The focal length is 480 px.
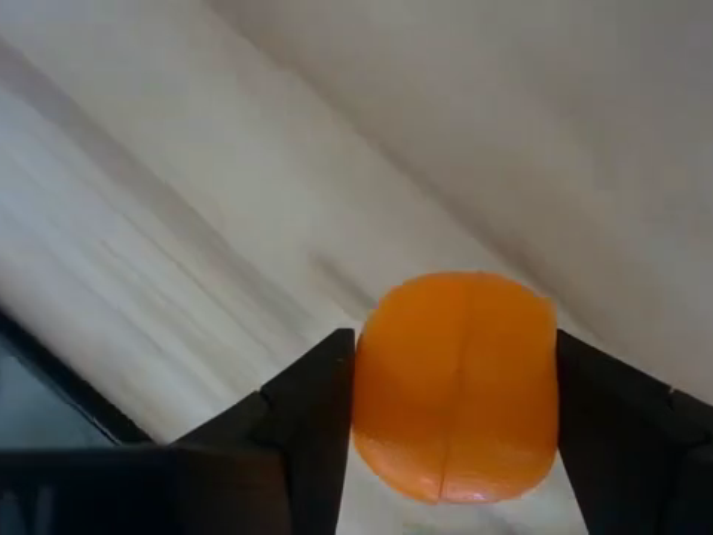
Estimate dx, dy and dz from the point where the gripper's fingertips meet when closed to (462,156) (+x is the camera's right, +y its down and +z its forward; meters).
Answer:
(0.025, -0.068, 0.098)

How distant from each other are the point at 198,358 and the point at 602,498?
1.116 feet

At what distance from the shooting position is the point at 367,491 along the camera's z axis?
1.154ft

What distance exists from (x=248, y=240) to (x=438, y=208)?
0.12 metres

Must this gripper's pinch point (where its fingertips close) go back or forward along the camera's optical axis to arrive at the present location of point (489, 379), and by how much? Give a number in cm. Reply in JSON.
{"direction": "back", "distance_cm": 1.8}

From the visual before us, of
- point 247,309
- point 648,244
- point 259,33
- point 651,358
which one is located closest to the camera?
point 648,244

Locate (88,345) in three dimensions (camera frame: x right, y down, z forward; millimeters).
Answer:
(-234, 69, 447)

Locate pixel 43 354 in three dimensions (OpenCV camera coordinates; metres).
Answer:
(-0.298, 0.083, 0.489)

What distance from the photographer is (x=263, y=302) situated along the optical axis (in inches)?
12.22

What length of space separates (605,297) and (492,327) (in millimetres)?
136

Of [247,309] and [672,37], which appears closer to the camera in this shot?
[672,37]

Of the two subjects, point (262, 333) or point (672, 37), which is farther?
point (262, 333)

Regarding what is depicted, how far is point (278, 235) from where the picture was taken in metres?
0.28

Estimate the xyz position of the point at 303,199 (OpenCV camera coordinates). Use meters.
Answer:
(-0.027, -0.036, 0.259)

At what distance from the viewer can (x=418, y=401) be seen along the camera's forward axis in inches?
3.58

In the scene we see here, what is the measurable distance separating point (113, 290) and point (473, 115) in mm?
311

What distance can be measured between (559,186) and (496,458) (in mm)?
137

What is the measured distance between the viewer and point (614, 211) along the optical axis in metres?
0.18

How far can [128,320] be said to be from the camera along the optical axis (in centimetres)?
39.7

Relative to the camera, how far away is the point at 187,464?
0.127 ft

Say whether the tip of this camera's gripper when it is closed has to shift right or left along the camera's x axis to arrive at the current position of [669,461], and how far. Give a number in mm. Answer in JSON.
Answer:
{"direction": "right", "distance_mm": 18}

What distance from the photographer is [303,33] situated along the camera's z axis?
217mm

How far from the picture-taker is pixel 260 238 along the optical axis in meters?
0.29

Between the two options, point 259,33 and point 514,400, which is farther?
point 259,33

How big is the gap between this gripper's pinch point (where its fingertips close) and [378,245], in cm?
14.5

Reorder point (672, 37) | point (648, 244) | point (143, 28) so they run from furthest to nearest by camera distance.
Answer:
point (143, 28), point (648, 244), point (672, 37)

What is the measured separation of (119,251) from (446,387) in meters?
0.33
